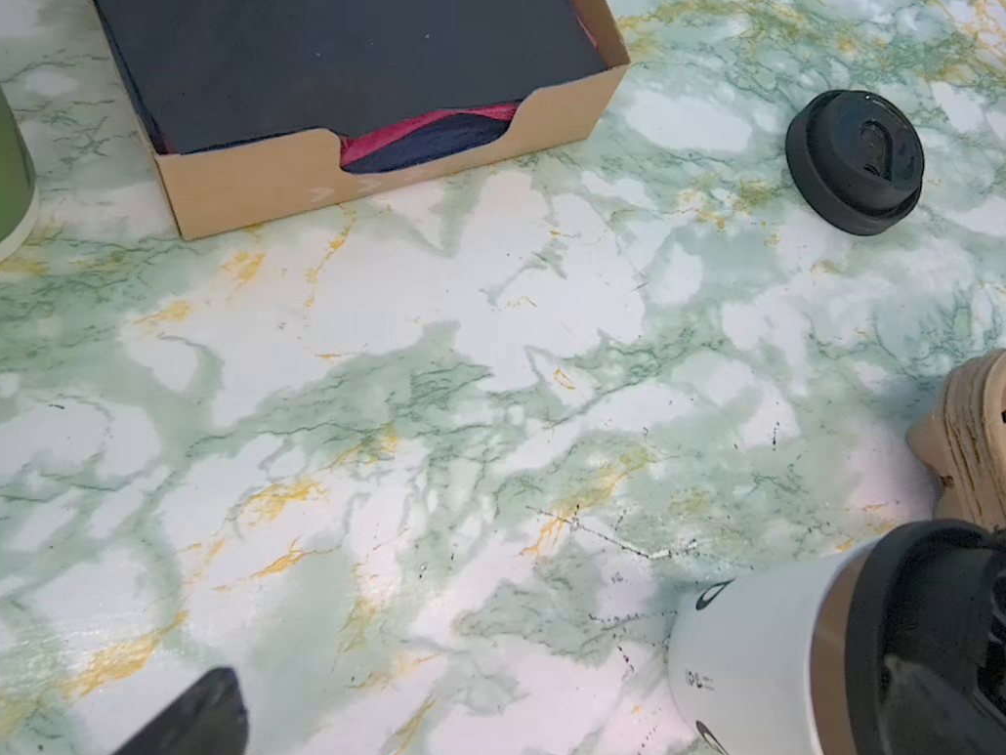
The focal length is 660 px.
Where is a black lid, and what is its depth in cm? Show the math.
Pixel: (857, 156)
Edges: (804, 108), (909, 212)
Span in the image = √((909 - 804)² + (212 - 108)²) = 148 px
True span ≈ 8.8 cm
Depth = focal length · true span / span in the image = 660 · 8.8 / 148 = 39.2 cm
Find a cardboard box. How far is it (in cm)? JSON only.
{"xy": [244, 185], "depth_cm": 25.6}
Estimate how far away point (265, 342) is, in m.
0.273
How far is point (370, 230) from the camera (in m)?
0.305
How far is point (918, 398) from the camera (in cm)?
38.4
